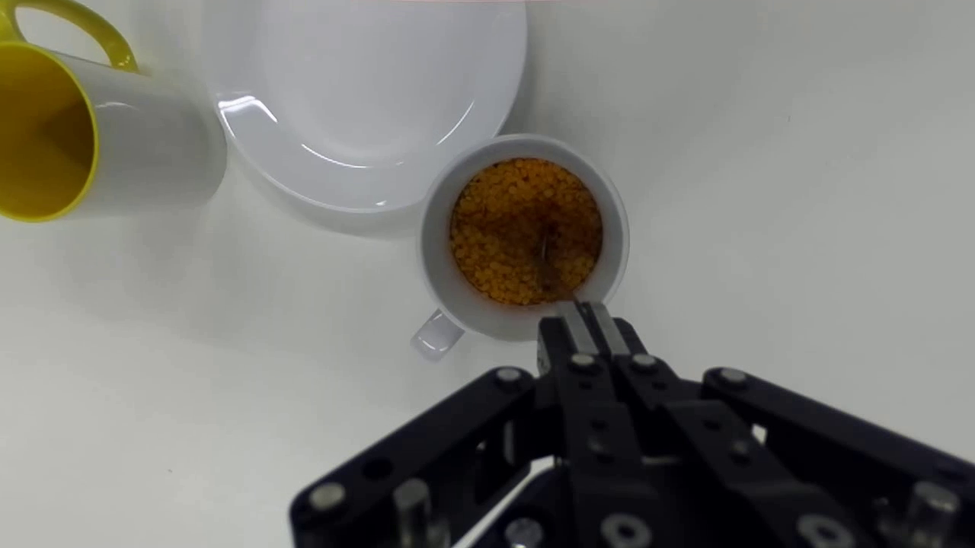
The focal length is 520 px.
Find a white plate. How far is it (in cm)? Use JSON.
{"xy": [363, 86], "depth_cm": 30.8}
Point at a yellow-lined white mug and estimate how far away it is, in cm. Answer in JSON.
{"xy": [113, 145], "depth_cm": 24.3}
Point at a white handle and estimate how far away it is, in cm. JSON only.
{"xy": [435, 339], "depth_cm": 32.4}
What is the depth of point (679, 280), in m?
0.304
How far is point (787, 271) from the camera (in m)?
0.295
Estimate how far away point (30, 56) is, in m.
0.243
